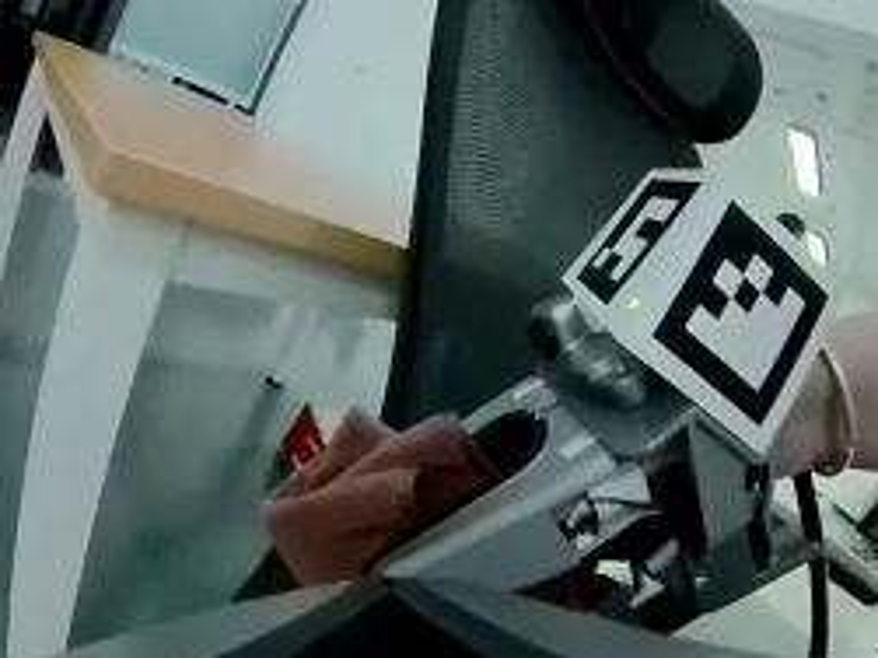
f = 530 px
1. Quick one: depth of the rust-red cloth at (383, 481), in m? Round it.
About 0.18 metres
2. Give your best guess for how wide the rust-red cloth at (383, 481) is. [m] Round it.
About 0.05 metres
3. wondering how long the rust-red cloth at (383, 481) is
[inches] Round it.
About 3 inches
